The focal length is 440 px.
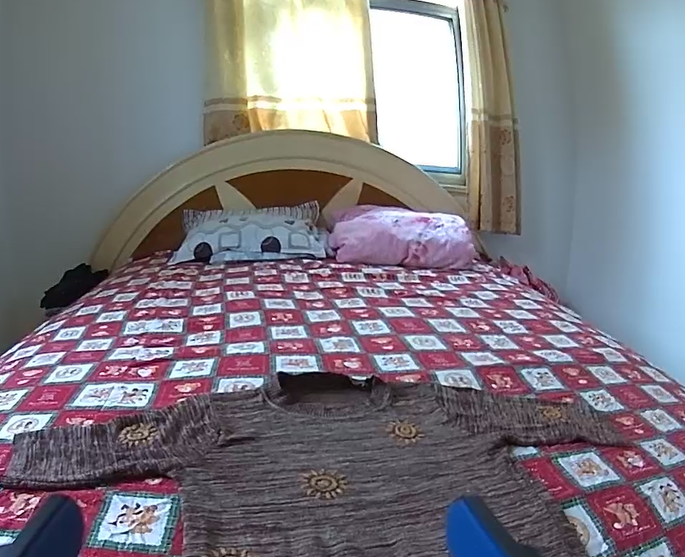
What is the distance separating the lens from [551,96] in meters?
2.12

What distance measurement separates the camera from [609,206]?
1966 millimetres

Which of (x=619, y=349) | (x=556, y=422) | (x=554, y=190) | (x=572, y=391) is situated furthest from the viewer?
(x=554, y=190)

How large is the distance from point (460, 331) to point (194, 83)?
1641 mm

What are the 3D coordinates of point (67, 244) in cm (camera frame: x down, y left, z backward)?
(-23.0, 133.0, -184.8)

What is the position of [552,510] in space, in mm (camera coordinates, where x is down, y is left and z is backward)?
(230, -240, -385)

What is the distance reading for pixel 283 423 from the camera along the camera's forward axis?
56.9 cm

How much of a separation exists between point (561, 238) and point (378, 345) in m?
1.89

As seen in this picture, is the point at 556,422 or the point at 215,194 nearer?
the point at 556,422

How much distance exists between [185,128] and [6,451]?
1740 millimetres

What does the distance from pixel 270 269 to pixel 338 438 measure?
1045 millimetres

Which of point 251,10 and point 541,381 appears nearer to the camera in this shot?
point 541,381

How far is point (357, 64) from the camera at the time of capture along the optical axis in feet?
6.23

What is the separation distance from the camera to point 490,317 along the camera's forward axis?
109.4 cm

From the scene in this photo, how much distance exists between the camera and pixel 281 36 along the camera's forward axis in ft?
5.94

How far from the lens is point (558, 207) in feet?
7.39

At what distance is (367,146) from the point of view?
195.1 cm

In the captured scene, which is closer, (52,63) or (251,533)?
(251,533)

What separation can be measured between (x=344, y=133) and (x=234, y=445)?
1736 mm

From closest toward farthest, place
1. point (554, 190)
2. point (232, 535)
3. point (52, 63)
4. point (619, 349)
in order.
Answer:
point (232, 535) < point (619, 349) < point (52, 63) < point (554, 190)

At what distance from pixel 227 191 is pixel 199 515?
1.70 m

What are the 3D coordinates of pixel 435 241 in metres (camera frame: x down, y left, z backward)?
(-0.151, -0.361, -1.663)

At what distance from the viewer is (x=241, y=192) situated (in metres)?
1.92
